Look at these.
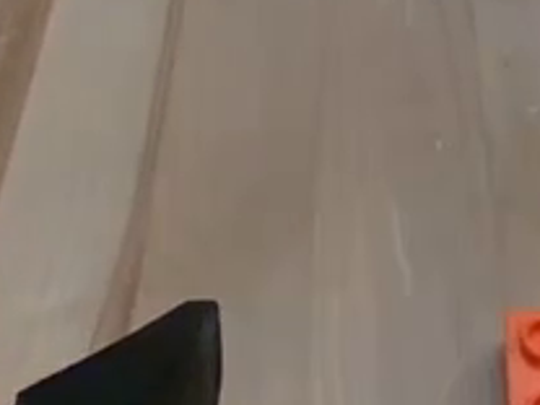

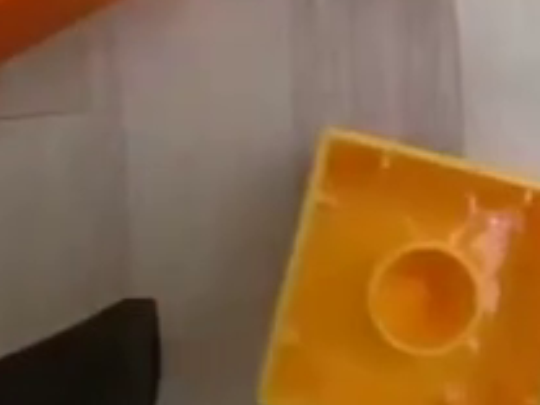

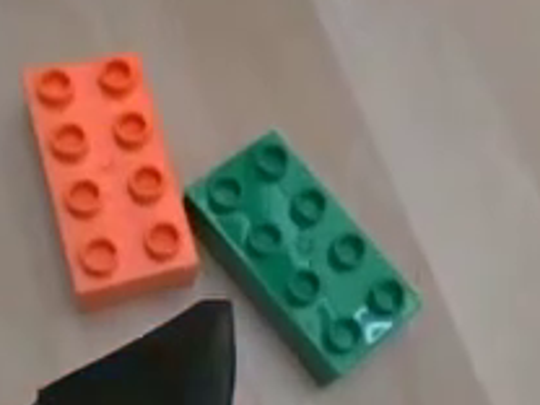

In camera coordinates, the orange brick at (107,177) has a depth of 22.2 centimeters.
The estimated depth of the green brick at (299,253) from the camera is 22.3 centimeters.
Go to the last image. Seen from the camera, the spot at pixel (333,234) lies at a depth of 22.7 centimeters.
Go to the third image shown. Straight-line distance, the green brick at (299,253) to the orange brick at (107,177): 5.3 centimeters.
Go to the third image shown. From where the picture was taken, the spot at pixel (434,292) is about 24.6 centimeters away.
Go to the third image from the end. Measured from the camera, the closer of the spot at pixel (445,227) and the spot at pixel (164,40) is the spot at pixel (445,227).
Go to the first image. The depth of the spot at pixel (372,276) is 20.9 centimeters.
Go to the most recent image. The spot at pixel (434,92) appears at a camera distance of 27.1 centimeters.
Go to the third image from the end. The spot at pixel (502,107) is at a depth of 22.9 centimeters.
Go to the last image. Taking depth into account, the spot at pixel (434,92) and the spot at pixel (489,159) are 2.8 centimeters apart.
